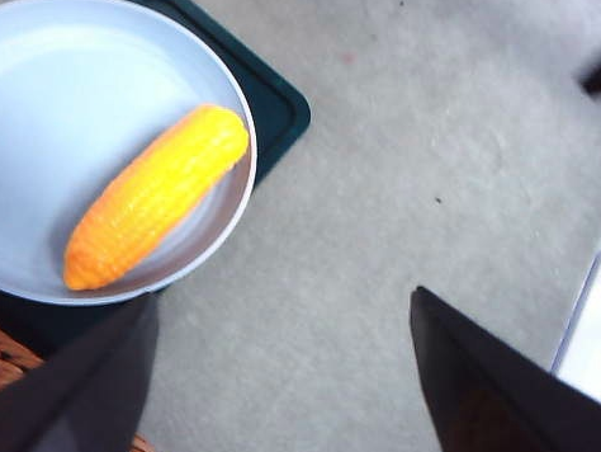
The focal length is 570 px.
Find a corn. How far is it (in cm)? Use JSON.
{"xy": [151, 197], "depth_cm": 32.7}
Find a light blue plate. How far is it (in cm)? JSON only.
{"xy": [32, 103], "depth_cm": 36.8}
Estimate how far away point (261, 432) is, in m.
0.331
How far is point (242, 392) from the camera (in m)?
0.337
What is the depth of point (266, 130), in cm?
41.4
